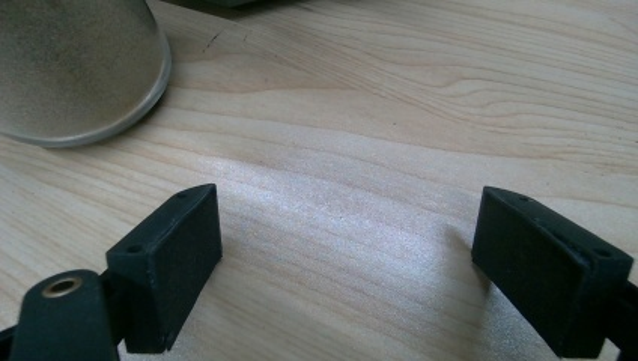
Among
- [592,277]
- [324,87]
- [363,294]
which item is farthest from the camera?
[324,87]

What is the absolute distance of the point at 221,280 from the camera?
13.5cm

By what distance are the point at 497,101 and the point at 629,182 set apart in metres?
0.07

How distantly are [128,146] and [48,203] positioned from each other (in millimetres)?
44

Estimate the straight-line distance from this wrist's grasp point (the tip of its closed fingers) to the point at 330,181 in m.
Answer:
0.04

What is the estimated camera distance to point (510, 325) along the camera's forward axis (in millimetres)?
124

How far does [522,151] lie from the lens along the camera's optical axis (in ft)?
0.52

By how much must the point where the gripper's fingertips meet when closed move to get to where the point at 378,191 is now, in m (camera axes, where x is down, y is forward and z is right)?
(-0.001, 0.038, 0.019)

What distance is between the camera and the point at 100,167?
161mm

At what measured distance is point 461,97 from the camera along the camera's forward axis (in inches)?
6.86

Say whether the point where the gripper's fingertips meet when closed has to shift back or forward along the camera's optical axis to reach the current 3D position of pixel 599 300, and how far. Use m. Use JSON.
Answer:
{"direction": "back", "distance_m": 0.048}

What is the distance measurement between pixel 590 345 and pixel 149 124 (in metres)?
0.19

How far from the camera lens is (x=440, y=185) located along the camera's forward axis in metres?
0.15

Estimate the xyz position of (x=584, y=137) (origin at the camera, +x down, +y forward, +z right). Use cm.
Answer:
(-2.1, 16.1, 13.2)

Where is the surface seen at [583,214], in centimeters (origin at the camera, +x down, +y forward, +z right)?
(1.5, 14.3, 11.6)

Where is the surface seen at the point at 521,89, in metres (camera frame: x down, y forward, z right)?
(-0.049, 0.176, 0.110)

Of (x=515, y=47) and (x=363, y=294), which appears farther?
(x=515, y=47)

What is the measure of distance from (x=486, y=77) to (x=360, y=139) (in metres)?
0.08

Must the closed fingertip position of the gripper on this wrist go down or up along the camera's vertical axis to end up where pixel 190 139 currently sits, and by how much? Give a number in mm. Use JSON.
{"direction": "up", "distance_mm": 28}

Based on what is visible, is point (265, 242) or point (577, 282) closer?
point (577, 282)

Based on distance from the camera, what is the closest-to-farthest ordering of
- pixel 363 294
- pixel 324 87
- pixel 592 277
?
pixel 592 277
pixel 363 294
pixel 324 87

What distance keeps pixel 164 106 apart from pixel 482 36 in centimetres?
18.9

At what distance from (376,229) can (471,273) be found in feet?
0.14

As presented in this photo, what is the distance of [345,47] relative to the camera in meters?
0.19

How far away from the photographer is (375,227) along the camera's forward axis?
0.14m

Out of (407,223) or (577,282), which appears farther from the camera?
(407,223)

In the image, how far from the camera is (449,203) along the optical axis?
0.483 ft
